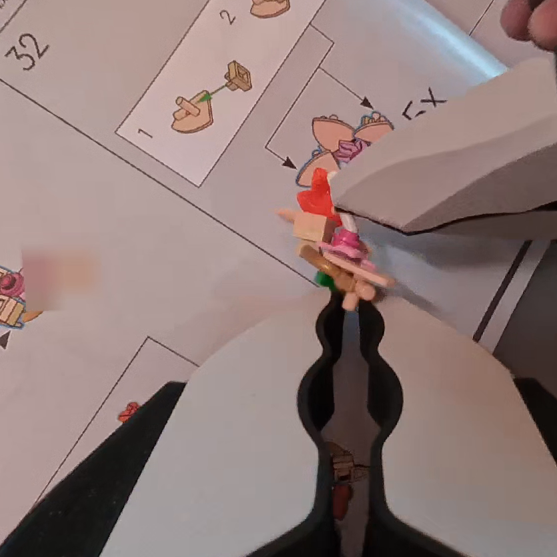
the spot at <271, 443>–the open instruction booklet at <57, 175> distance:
9.6 centimetres.
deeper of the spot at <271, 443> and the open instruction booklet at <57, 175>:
The open instruction booklet at <57, 175>.
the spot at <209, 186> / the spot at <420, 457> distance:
9.9 centimetres.
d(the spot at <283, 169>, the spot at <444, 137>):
6.3 centimetres.
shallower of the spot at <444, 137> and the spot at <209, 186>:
The spot at <444, 137>.
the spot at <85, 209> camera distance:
14.5 centimetres.
